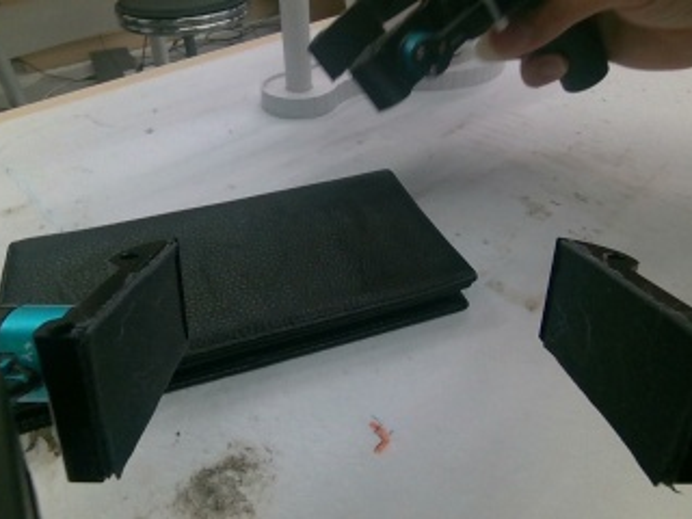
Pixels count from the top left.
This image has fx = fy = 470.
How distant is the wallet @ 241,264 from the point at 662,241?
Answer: 211 mm
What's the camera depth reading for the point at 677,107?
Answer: 366 mm
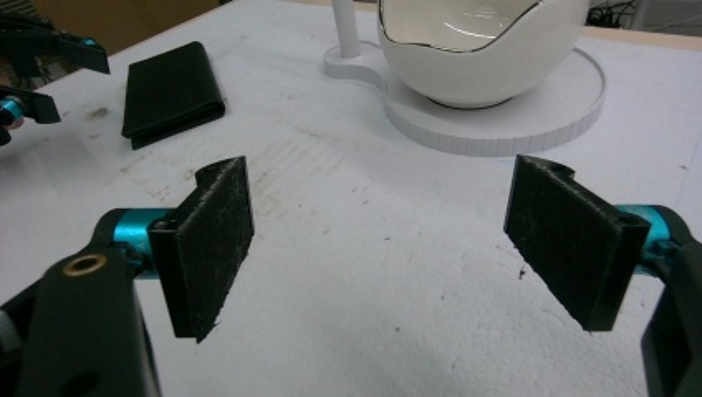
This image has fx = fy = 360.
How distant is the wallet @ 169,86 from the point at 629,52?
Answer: 434 mm
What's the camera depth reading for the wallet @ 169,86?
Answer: 376 mm
